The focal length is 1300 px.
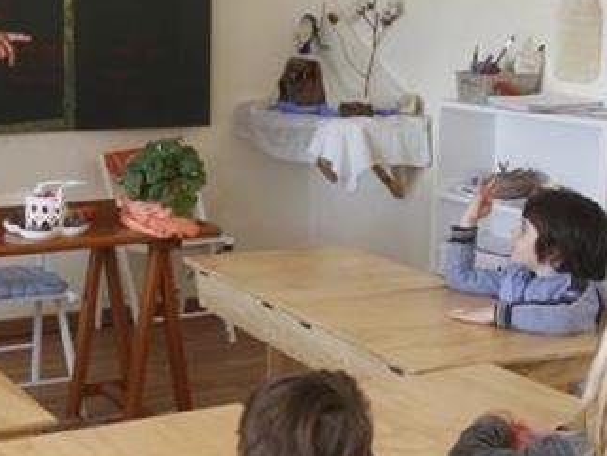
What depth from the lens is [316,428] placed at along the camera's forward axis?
177 cm

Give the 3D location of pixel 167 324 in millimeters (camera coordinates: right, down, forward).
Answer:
(-467, 332, 4443)

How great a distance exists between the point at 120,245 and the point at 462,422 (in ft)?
5.99

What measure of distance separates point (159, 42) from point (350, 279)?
2625mm

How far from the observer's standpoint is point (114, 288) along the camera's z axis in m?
4.53

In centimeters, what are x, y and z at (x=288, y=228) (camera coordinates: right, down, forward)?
(-8, 0, 633)

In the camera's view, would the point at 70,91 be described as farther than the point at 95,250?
Yes

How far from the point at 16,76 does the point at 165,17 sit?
74 centimetres

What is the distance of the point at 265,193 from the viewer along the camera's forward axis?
20.4ft

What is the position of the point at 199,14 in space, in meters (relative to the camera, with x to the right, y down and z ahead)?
(-0.47, -0.96, 5.88)

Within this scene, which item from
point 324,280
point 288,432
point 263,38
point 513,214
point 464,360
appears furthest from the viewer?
point 263,38

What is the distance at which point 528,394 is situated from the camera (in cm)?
253

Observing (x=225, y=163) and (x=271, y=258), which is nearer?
(x=271, y=258)

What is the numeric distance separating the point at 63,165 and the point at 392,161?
1.44m

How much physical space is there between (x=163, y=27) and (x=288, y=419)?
13.9ft

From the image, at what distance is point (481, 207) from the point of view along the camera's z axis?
3.48 metres

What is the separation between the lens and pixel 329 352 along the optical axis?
9.84 feet

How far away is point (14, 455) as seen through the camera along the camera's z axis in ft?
6.89

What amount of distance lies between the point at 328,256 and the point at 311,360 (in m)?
0.70

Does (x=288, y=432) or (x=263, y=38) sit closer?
(x=288, y=432)

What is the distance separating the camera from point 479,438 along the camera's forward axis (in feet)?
6.94

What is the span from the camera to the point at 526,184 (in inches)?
183

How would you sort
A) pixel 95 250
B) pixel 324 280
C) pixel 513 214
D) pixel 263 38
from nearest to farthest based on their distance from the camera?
pixel 324 280 < pixel 95 250 < pixel 513 214 < pixel 263 38
